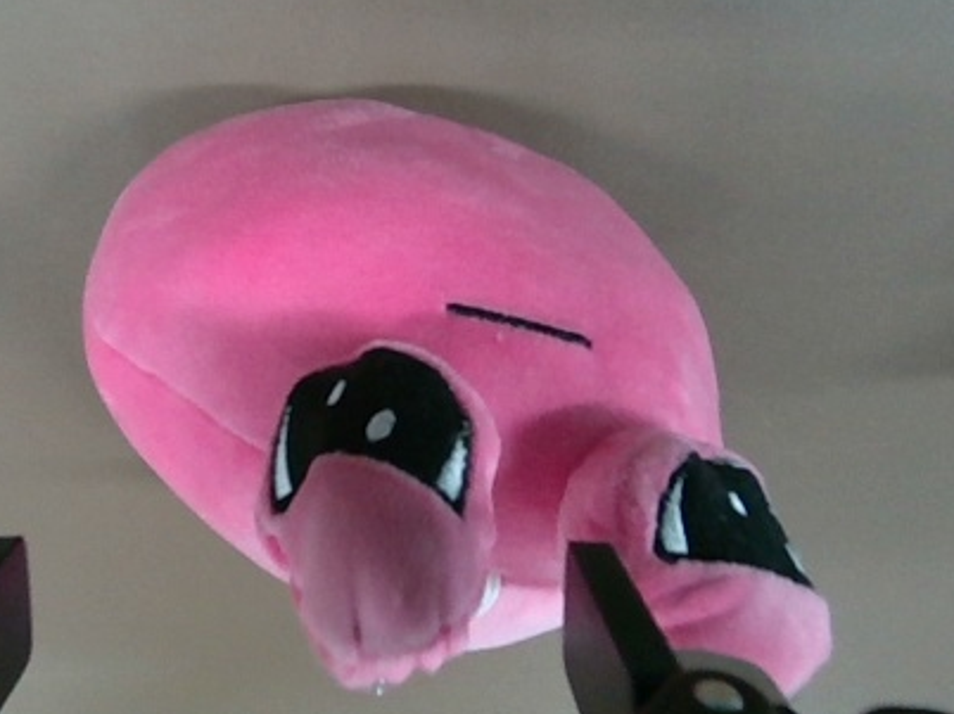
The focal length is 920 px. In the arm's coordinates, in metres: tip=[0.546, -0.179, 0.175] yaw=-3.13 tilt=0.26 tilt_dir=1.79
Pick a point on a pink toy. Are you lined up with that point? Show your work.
Pink toy: pixel (371, 285)
Spot straight below the gripper: (296, 595)
Error right in the image ≈ 0.017 m
Error up in the image ≈ 0.037 m
Image right, in the arm's axes = (cos(yaw), sin(yaw)) = (cos(-3.13), sin(-3.13)) = (-1.000, -0.012)
Image up, in the arm's axes = (-sin(yaw), cos(yaw)) = (0.012, -1.000)
Move = error right * image right + error up * image up = 0.017 * (-1.000, -0.012) + 0.037 * (0.012, -1.000) = (-0.017, -0.037) m
Goal = tip + move = (0.546, -0.179) + (-0.017, -0.037) = (0.529, -0.216) m
Distance to move = sqrt((-0.017)^2 + (-0.037)^2) = 0.041 m
Lined up (within 0.02 m)? 0.041 >= 0.02, so no
